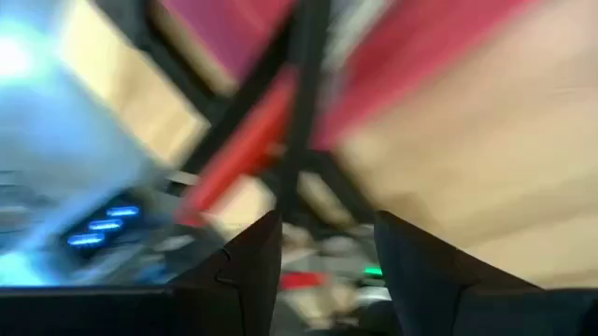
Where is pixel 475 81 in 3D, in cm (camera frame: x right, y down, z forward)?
(11.4, -5.9, 19.7)

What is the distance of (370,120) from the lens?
237 mm

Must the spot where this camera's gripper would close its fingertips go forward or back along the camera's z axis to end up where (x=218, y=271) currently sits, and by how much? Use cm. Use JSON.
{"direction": "back", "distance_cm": 4.6}

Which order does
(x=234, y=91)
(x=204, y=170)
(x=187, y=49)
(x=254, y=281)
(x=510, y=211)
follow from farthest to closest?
1. (x=187, y=49)
2. (x=510, y=211)
3. (x=204, y=170)
4. (x=234, y=91)
5. (x=254, y=281)

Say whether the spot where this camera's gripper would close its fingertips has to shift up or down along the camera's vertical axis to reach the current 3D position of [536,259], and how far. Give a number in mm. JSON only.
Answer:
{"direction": "down", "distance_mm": 55}

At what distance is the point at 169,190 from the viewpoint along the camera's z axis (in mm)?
210

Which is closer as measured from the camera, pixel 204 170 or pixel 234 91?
pixel 234 91

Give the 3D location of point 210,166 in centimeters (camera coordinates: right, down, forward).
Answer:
(-5.8, -0.3, 19.3)

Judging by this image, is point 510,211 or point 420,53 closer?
point 420,53

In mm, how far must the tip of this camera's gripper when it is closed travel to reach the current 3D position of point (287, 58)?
93

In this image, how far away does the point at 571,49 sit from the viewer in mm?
172

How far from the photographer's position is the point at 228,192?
0.20 metres

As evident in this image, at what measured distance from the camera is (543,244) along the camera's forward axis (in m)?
0.24

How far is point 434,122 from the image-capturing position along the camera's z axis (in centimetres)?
22.0

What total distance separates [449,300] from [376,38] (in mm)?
182

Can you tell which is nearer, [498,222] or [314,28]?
[314,28]

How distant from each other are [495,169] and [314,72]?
0.16 metres

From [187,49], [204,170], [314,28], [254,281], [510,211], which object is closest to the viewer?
[254,281]

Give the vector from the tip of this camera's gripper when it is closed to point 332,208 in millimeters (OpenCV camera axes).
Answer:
(19, 17, 178)

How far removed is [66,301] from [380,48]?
0.21 meters

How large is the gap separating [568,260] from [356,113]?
22.0 cm

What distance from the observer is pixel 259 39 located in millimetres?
227

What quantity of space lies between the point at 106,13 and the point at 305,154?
0.688 feet

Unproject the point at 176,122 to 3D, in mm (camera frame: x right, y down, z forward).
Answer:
(-129, -50, 311)

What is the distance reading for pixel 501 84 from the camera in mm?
193

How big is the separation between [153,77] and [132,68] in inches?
1.01

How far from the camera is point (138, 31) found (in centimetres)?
24.0
